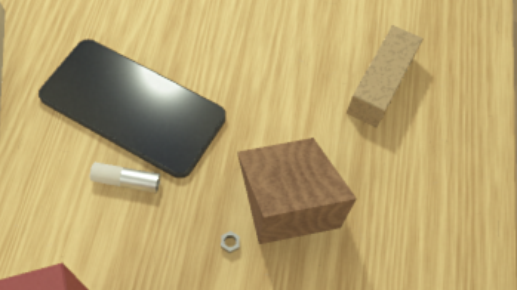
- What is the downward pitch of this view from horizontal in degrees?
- about 64 deg
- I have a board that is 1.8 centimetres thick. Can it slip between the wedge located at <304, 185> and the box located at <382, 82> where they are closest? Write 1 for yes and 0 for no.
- 1
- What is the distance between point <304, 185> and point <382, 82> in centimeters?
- about 11.2 centimetres
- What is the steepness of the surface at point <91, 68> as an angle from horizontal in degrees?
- about 0 deg
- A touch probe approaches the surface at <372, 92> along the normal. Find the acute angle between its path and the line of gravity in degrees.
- about 0 deg
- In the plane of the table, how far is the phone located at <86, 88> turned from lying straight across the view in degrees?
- about 29 deg
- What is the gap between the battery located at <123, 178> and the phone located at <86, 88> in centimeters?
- about 0.5 centimetres
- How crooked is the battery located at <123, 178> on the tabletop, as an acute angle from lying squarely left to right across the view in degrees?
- about 10 deg
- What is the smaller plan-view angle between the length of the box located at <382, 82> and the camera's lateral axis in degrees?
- about 61 deg
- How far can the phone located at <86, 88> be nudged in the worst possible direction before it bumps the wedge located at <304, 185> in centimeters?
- about 2.0 centimetres
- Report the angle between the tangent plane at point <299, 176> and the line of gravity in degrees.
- about 51 deg
